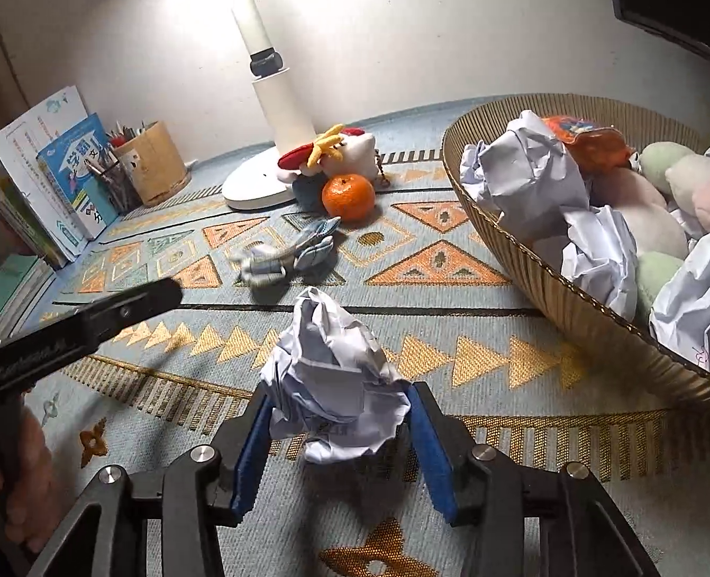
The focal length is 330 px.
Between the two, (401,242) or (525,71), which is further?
(525,71)

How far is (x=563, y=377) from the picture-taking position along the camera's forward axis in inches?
4.87

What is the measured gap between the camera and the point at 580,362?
4.94 inches

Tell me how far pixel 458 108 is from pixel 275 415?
0.385 m

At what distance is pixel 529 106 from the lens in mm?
196

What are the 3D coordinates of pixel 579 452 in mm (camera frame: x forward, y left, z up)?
(98, -94, -66)

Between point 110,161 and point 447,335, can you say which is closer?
point 447,335

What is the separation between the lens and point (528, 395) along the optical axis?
0.406ft

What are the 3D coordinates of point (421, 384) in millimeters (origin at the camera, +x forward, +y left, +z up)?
(110, -24, -34)

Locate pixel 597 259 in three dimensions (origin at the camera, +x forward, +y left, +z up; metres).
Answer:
(0.098, -0.092, 0.012)

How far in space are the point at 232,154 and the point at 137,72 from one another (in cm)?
24.1

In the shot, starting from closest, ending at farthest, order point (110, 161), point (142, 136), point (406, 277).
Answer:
point (406, 277), point (142, 136), point (110, 161)

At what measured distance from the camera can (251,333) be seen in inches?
7.52

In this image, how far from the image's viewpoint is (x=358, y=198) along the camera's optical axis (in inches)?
9.12

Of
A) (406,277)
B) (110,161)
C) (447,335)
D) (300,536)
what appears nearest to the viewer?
(300,536)

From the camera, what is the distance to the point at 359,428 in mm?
107

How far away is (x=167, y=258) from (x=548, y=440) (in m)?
0.347

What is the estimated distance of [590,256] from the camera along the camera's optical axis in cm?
10.0

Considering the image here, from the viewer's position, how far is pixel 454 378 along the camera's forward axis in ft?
0.459

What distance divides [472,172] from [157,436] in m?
0.223

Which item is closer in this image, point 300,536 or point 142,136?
point 300,536

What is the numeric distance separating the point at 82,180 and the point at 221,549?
62.1 cm

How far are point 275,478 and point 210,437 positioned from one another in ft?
0.148
